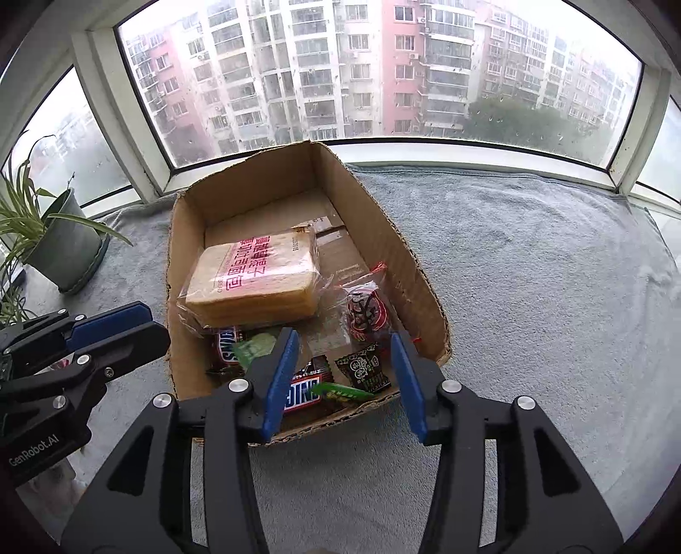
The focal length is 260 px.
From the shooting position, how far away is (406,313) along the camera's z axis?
0.19 m

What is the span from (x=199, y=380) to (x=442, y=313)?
0.17m

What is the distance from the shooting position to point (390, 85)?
26.7 cm

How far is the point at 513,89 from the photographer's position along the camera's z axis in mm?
241

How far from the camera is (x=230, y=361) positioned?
177 millimetres

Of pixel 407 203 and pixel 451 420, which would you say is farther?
pixel 407 203

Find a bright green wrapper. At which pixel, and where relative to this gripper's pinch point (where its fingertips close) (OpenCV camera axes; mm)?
(342, 391), offset (0, 40, 22)

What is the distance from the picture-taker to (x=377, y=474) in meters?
0.14

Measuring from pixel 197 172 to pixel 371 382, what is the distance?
378 mm

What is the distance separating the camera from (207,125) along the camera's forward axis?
298 millimetres

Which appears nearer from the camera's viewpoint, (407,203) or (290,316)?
(290,316)

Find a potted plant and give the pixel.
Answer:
(59, 243)

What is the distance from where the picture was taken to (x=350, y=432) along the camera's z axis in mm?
162

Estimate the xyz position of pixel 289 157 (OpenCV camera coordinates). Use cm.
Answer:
(-5.9, -12.7, 27.3)

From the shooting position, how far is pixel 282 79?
25.9 cm

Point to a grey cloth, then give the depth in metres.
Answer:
(531, 272), 0.221 metres

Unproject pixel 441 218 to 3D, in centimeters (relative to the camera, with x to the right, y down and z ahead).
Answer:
(10.9, -5.6, 27.1)

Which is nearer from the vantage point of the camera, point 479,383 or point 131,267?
point 479,383

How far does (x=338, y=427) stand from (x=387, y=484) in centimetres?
5.8

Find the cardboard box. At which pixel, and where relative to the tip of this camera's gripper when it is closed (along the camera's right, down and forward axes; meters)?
(408,255), offset (0.043, -0.046, 0.041)

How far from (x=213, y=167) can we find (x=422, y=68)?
1.065 ft
